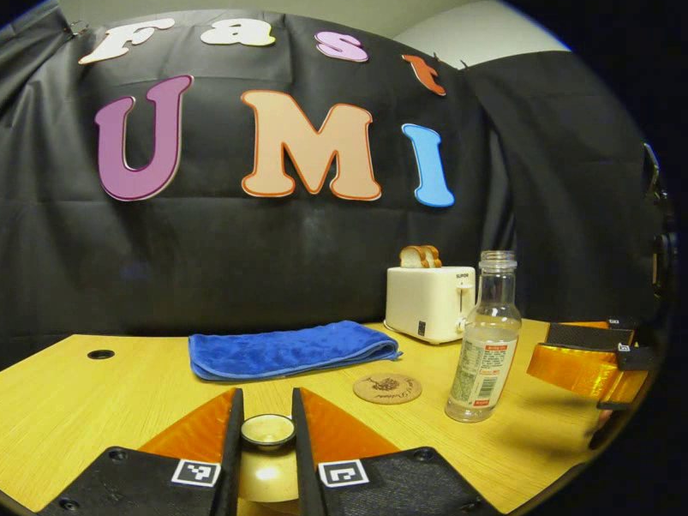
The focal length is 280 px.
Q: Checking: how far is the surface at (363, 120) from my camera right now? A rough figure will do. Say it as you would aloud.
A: six hundred seventy millimetres
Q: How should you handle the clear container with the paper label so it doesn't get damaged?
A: Grip it gently and keep it upright.
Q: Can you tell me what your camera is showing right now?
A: A wooden table holds a folded blue towel, a white toaster with bread in it, a round coaster and an open glass bottle, with colourful letters on a black curtain behind and gripper fingers in front.
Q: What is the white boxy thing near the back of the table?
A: It is a toaster with slices of bread sticking out of the top.
